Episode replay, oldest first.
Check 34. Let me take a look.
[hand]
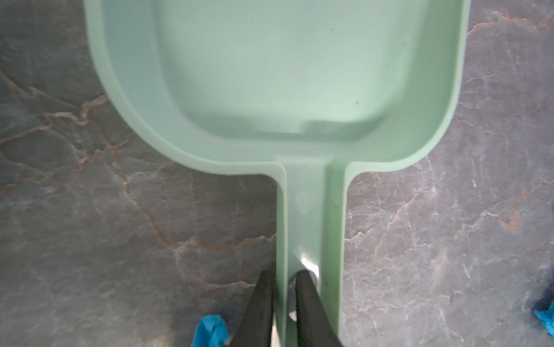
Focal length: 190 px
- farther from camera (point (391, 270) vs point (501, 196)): Point (501, 196).
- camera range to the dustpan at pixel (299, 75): 10.0 centimetres.
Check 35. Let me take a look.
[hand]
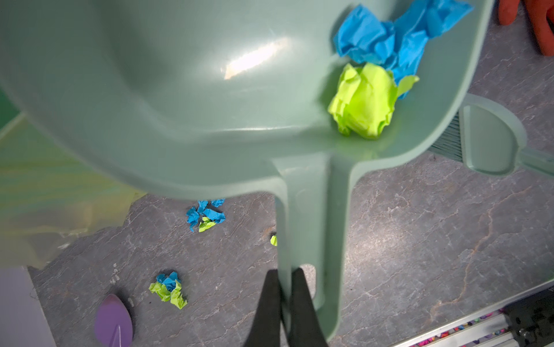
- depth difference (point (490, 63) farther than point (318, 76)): 23.5 centimetres.
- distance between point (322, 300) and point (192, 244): 31.6 centimetres.
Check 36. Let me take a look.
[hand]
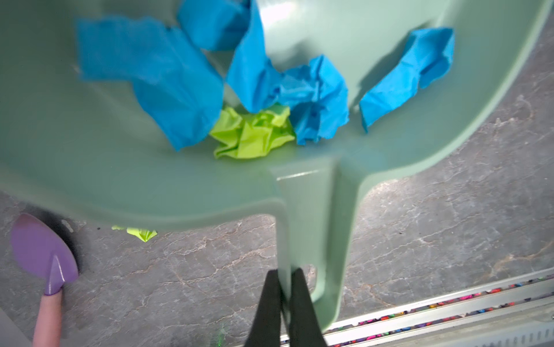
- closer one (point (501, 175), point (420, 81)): Point (420, 81).
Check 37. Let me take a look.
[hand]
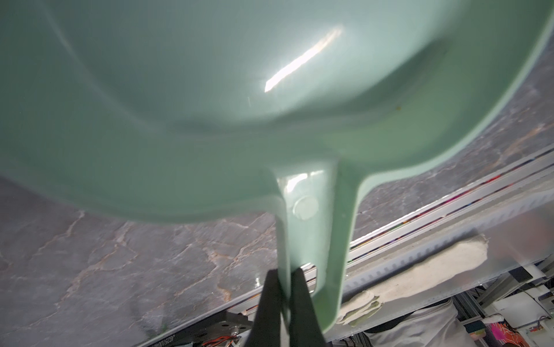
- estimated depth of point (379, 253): 22.6 centimetres.
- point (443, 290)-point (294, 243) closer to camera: Point (294, 243).
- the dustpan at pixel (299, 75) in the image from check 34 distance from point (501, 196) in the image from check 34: 17.4 centimetres.
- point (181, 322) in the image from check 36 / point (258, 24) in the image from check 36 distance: 34.9 centimetres.
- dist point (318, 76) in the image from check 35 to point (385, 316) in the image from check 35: 39.9 centimetres.
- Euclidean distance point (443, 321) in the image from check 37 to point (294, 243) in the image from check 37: 104.5 centimetres.
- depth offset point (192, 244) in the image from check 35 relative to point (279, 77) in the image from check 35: 26.7 centimetres.
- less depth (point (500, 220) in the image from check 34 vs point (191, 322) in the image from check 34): Point (191, 322) in the image from check 34.
